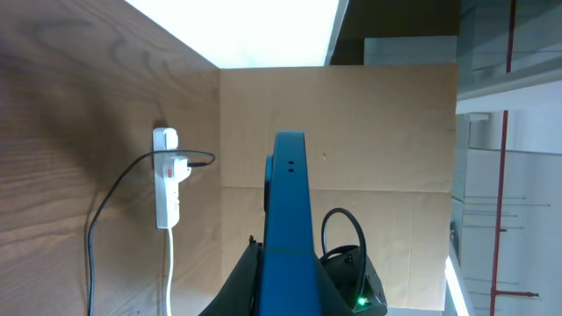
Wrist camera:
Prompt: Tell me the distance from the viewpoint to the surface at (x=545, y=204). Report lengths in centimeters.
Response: about 260.6 cm

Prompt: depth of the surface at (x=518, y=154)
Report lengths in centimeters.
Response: about 260.8 cm

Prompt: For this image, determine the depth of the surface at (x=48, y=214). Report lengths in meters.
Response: about 0.338 m

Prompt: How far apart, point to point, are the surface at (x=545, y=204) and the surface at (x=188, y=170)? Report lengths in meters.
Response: about 3.328 m

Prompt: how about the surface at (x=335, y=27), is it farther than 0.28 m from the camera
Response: yes

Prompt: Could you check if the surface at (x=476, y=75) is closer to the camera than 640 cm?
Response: yes

